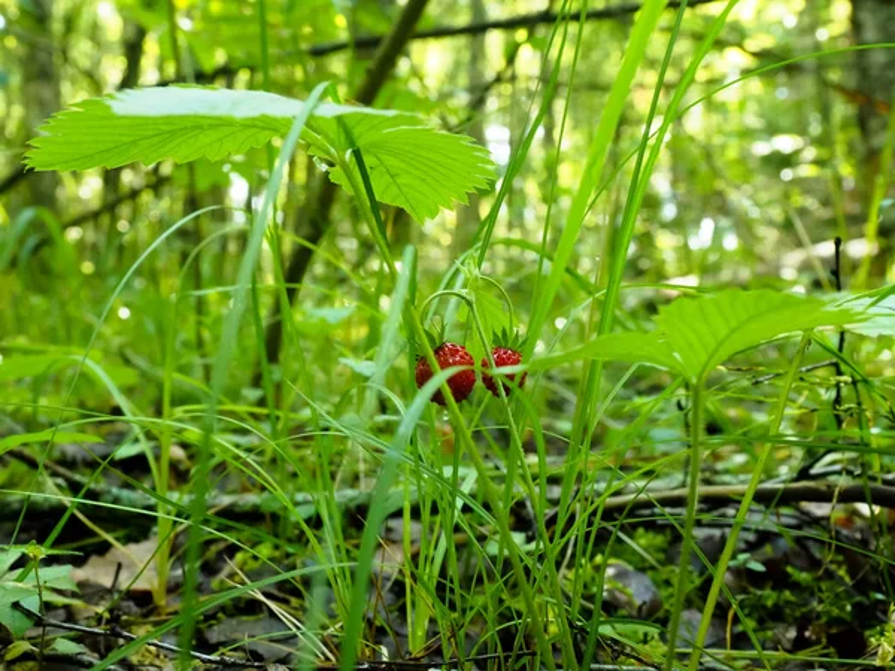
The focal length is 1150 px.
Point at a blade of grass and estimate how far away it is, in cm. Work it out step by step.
Position in the image: (224, 360)
Edges: (184, 659), (318, 87)
Size in the image = √((318 − 184)² + (659 − 87)²) = 587 px
Physical size ≈ 9.2 cm
Depth = focal length × physical size ÷ size in the image = 1150 × 9.2 ÷ 587 = 18.0 cm
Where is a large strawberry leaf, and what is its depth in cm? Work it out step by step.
Position in the image: (254, 123)
Edges: (48, 123), (491, 163)
Size in the image = √((491 − 48)² + (163 − 123)²) = 445 px
Physical size ≈ 9.2 cm
Depth = focal length × physical size ÷ size in the image = 1150 × 9.2 ÷ 445 = 23.8 cm
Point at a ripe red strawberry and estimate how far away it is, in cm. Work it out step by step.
Position in the image: (501, 360)
Edges: (497, 395), (507, 334)
Size in the image = √((507 − 497)² + (395 − 334)²) = 62 px
Physical size ≈ 1.3 cm
Depth = focal length × physical size ÷ size in the image = 1150 × 1.3 ÷ 62 = 24.1 cm
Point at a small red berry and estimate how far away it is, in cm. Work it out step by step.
Position in the image: (446, 361)
Edges: (419, 358), (472, 391)
Size in the image = √((472 − 419)² + (391 − 358)²) = 62 px
Physical size ≈ 1.3 cm
Depth = focal length × physical size ÷ size in the image = 1150 × 1.3 ÷ 62 = 24.1 cm
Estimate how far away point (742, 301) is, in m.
0.199
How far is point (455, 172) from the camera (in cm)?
25.2
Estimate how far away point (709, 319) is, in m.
0.201
